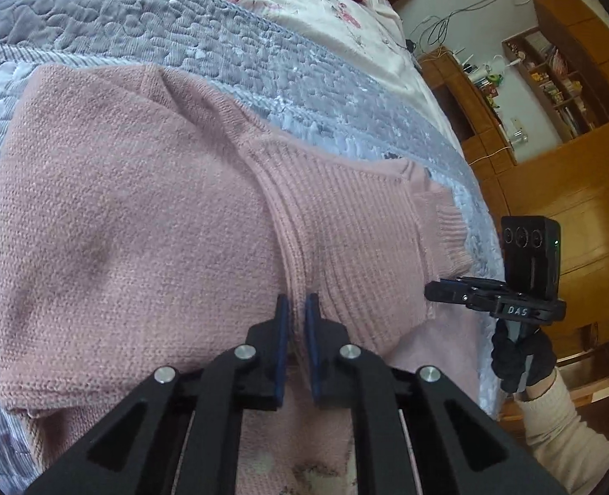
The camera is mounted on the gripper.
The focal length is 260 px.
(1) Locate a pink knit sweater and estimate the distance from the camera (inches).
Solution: (125, 225), 3.3 inches
